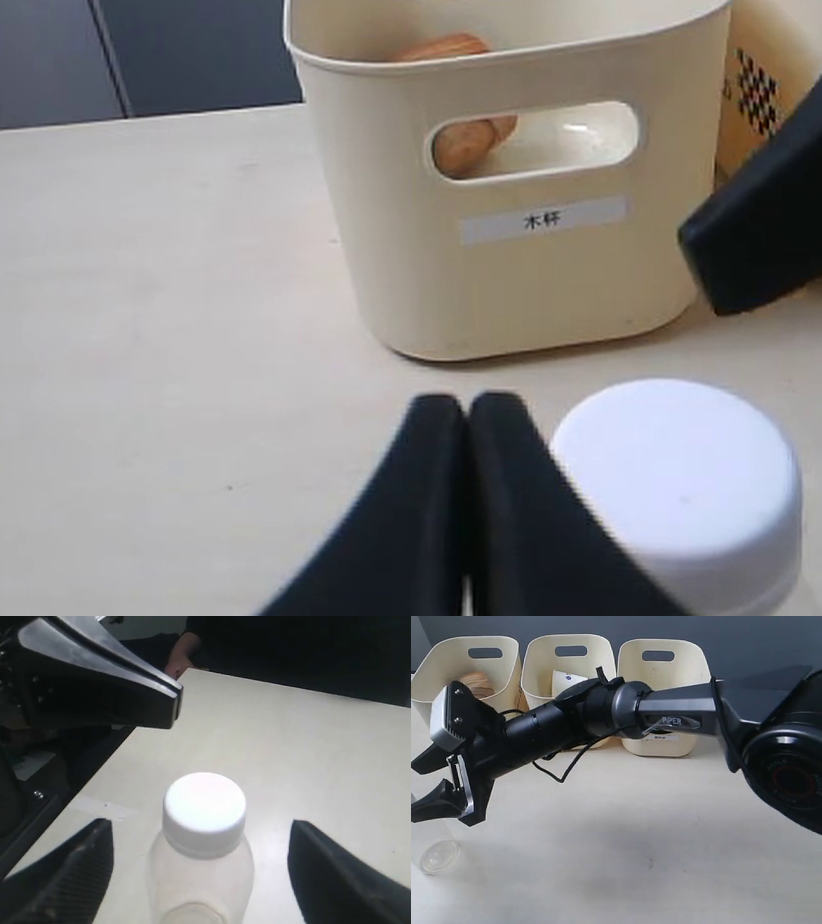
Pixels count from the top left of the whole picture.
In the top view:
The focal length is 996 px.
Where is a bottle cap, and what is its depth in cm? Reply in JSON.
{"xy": [682, 495], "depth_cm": 18.3}
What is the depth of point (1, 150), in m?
0.70
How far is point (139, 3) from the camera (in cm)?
103.9
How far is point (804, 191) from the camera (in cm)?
19.9
